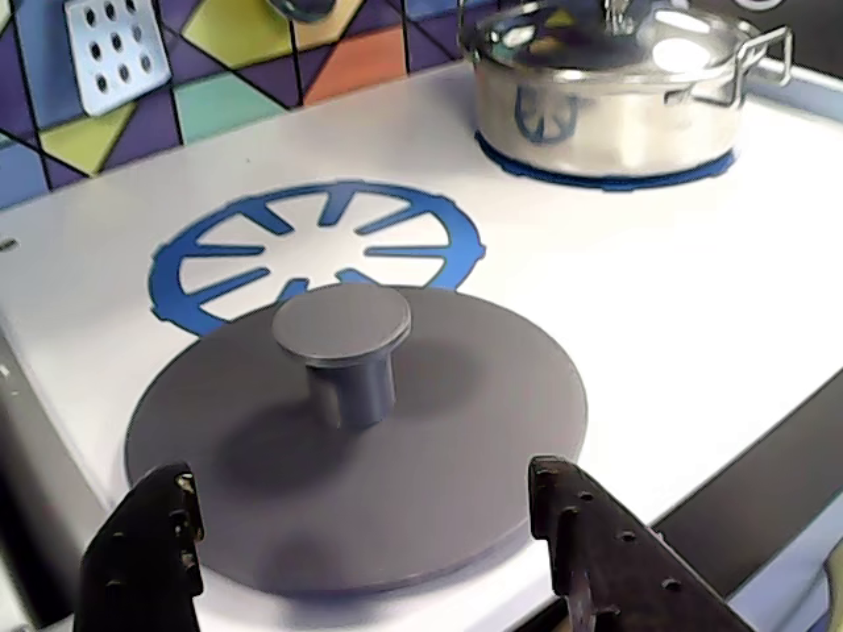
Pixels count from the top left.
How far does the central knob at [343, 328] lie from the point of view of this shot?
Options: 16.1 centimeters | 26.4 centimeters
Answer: 16.1 centimeters
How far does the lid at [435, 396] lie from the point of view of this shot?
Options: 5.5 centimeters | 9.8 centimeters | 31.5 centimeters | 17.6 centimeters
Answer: 17.6 centimeters
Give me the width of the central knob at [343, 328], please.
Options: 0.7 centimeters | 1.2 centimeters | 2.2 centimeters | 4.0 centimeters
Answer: 2.2 centimeters
